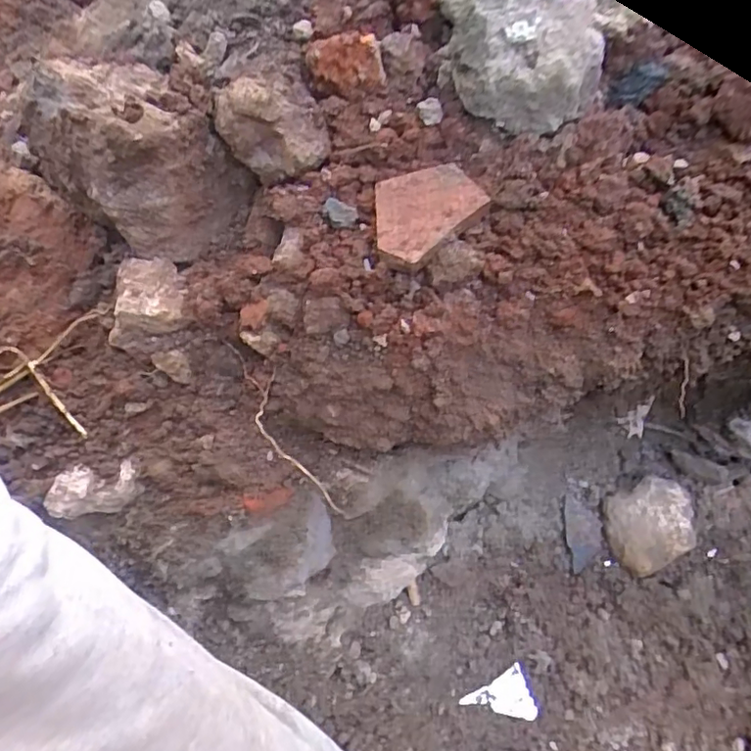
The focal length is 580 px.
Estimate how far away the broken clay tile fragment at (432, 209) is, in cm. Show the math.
Edges: (374, 201), (490, 201)
Physical span ≈ 5.2 cm
Apparent span = 490 − 374 = 116 px
Distance from the camera = focal length × physical span ÷ apparent span = 580 × 5.2 ÷ 116 = 26.0 cm
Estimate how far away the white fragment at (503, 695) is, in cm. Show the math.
Edges: (459, 701), (536, 701)
Physical span ≈ 5.2 cm
Apparent span = 536 − 459 = 77 px
Distance from the camera = focal length × physical span ÷ apparent span = 580 × 5.2 ÷ 77 = 39.2 cm
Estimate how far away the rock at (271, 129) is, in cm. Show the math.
Edges: (215, 129), (327, 129)
Physical span ≈ 5.4 cm
Apparent span = 327 − 215 = 112 px
Distance from the camera = focal length × physical span ÷ apparent span = 580 × 5.4 ÷ 112 = 28.0 cm
